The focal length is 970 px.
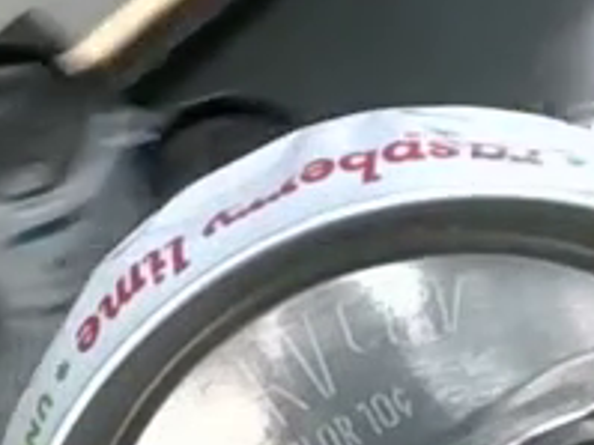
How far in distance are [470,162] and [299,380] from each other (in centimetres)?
1.8

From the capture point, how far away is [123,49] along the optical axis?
1.585ft

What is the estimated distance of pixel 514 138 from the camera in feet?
0.218

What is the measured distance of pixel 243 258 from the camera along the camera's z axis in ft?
0.196

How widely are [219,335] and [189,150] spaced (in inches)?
8.83

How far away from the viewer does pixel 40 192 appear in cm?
27.5

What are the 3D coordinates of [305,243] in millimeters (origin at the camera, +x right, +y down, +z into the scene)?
(1, 1, 59)

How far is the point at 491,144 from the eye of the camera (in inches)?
2.58

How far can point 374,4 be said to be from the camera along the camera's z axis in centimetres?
52.6

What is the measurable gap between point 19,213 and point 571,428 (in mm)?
235

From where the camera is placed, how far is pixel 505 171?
0.203 feet

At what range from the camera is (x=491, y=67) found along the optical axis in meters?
0.509

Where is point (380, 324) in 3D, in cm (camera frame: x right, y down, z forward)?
(0.5, 0.6, 5.9)

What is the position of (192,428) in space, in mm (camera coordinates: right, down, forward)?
(-7, 13, 60)

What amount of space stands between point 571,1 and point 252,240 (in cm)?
50.9

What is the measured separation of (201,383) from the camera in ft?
0.197

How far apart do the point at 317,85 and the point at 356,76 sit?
0.021 metres

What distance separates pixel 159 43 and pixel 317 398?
440 millimetres
